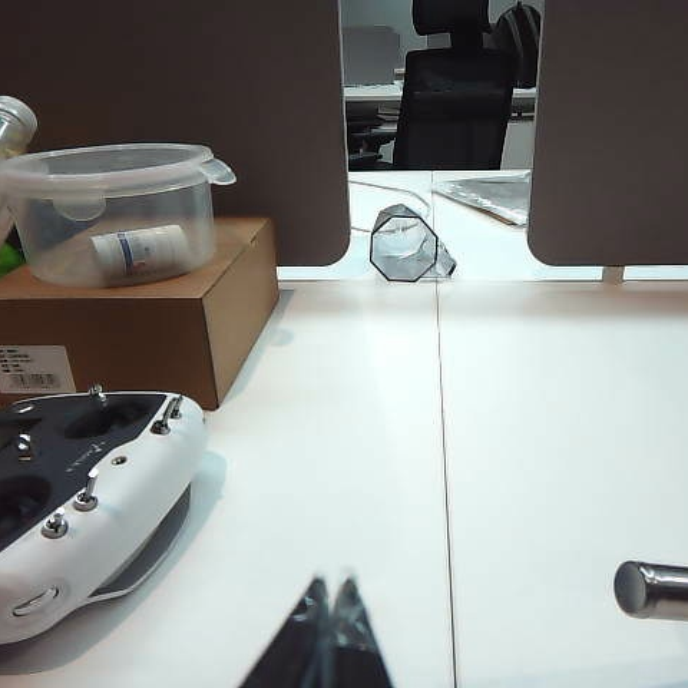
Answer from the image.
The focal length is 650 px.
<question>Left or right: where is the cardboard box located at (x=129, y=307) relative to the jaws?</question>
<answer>Left!</answer>
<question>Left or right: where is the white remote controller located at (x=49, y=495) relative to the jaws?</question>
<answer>Left!</answer>
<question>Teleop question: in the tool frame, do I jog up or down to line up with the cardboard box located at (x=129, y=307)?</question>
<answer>In the tool frame, the vertical direction toward the cardboard box located at (x=129, y=307) is down.</answer>
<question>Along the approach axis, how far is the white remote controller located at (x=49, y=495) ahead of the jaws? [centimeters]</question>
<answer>Roughly 17.8 cm.</answer>
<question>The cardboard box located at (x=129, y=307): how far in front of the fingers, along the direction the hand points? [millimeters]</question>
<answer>Close to 356 mm.</answer>
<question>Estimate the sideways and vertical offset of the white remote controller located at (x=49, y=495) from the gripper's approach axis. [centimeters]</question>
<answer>It's 16.3 cm to the left and 14.0 cm down.</answer>
